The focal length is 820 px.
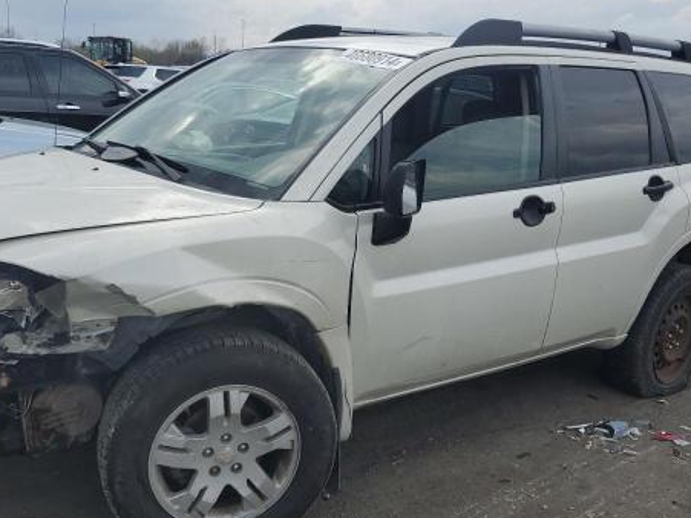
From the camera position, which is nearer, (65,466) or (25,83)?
(65,466)

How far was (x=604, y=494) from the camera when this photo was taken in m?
3.63

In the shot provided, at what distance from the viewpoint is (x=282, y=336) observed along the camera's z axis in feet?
10.3

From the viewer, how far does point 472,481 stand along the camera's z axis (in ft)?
12.0

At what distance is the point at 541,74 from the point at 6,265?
100 inches

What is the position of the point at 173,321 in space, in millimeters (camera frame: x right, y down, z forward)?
(-588, 212, 2764)

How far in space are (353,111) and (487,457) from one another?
180 centimetres

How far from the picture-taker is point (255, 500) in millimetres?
2955

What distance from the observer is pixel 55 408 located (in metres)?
2.73

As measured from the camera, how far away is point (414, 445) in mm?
3999

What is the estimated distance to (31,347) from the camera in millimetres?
2537

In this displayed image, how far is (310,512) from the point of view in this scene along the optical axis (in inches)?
130

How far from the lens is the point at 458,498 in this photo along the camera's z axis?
3.50 m

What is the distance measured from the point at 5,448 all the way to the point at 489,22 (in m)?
2.70

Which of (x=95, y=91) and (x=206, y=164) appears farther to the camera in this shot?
(x=95, y=91)

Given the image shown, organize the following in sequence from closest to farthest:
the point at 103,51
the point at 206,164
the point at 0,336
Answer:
the point at 0,336 → the point at 206,164 → the point at 103,51

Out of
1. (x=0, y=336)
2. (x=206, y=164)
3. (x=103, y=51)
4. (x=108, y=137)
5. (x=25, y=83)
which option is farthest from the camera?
(x=103, y=51)

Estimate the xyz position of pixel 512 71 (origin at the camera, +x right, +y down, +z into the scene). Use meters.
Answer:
(0.75, -0.85, 3.77)

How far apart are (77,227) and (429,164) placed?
1467 mm

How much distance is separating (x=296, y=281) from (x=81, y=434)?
3.05ft

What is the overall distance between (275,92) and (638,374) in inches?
103

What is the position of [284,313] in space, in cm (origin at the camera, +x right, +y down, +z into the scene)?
(-23, 20, 299)

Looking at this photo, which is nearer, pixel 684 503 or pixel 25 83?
pixel 684 503
